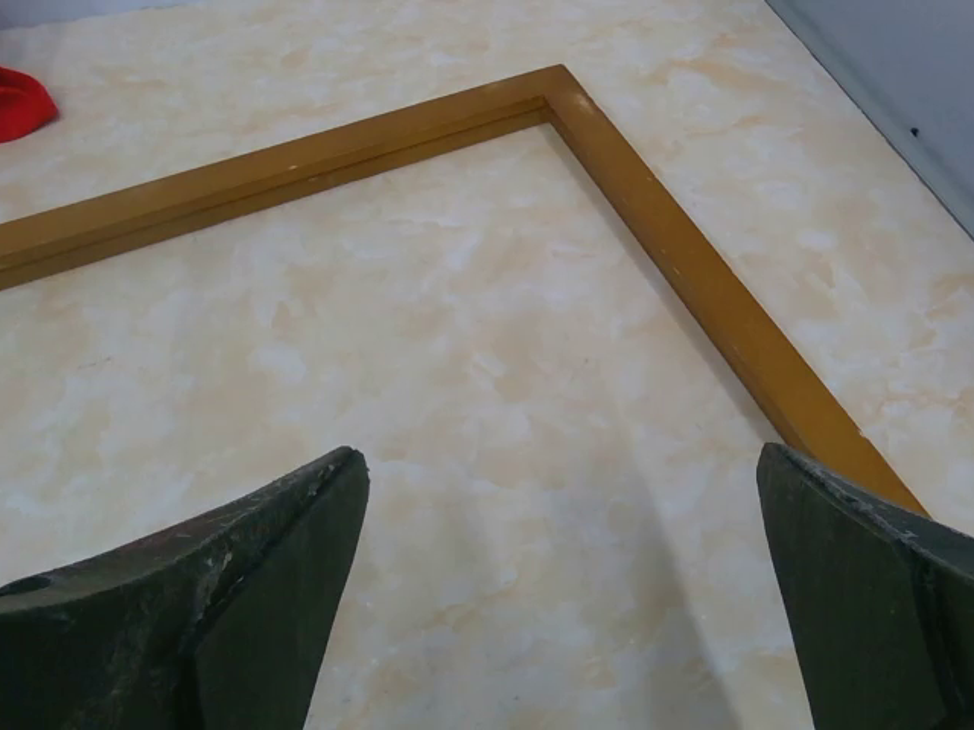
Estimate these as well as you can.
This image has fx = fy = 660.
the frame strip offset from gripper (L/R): 21.6 cm to the left
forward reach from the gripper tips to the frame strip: 13.7 cm
